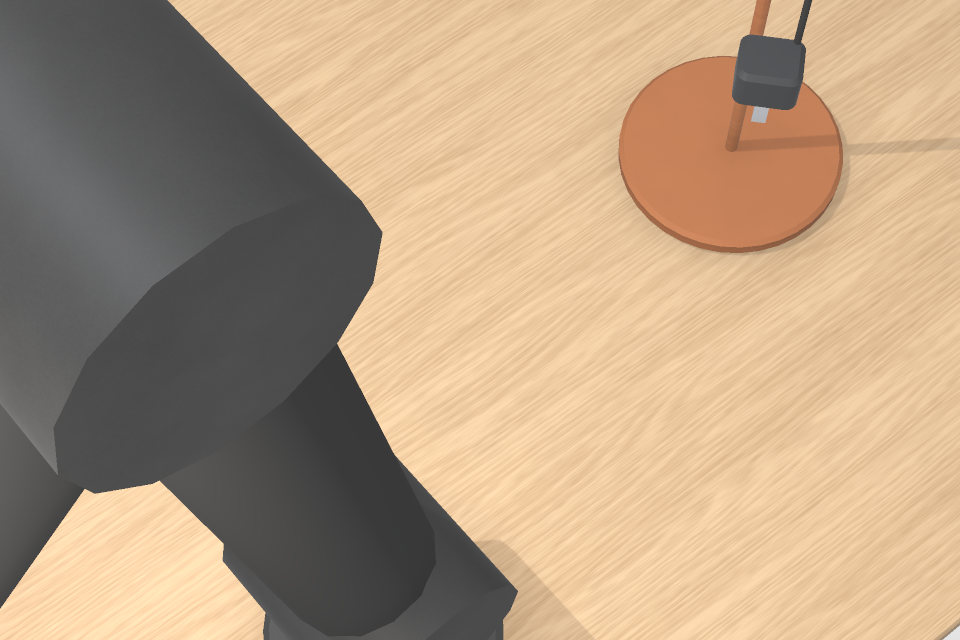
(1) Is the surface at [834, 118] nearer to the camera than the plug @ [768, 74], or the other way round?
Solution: plug @ [768, 74]
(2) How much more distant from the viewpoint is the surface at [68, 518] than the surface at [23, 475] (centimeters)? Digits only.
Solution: 57.5
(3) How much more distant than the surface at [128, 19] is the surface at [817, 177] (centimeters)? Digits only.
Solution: 68.2
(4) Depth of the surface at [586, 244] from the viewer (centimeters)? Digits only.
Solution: 111.3
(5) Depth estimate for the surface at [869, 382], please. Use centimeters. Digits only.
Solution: 106.6
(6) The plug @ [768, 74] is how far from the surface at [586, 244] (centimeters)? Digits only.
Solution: 41.1
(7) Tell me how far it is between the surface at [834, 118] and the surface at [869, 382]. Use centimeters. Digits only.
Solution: 19.7
